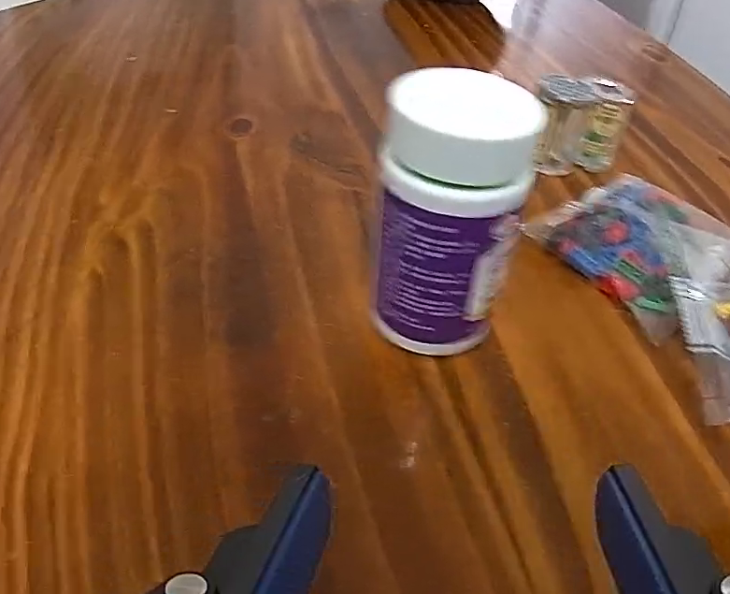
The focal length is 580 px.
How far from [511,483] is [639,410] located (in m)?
0.064

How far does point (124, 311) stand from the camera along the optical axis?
22.7 cm

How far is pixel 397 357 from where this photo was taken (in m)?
0.216

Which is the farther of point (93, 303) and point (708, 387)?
point (93, 303)

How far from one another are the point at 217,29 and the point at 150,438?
392 millimetres

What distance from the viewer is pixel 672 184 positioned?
32.0 centimetres

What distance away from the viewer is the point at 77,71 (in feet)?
1.312

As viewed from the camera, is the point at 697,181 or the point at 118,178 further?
the point at 697,181

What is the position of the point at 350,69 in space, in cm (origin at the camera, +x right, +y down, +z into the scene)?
(-1.5, -16.5, 39.7)

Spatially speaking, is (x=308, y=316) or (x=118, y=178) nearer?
(x=308, y=316)

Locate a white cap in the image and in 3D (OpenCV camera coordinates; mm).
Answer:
[465, 127], at (27, -47, 154)

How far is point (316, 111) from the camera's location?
0.348 metres

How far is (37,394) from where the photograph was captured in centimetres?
19.6

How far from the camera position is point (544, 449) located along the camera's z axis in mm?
189

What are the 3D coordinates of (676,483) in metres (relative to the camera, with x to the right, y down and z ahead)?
(0.111, 0.068, 0.178)

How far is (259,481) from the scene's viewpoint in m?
0.178

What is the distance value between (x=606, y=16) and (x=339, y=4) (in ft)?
1.051

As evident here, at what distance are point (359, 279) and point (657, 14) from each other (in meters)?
2.104
